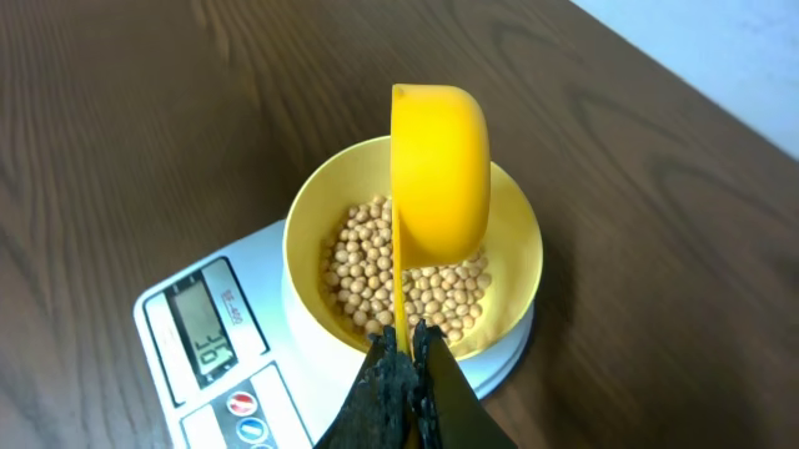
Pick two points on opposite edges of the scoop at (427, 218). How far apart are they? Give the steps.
True size ≈ 2.9 cm
Edge pixels: (392, 218), (487, 218)
Apparent size = 487 - 392 = 95 px
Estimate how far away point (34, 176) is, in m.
0.298
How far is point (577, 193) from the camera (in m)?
0.305
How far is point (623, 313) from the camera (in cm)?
25.9
